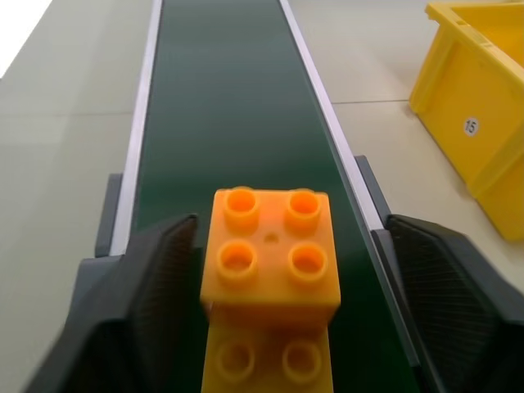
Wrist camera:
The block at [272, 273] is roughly three centimetres across.
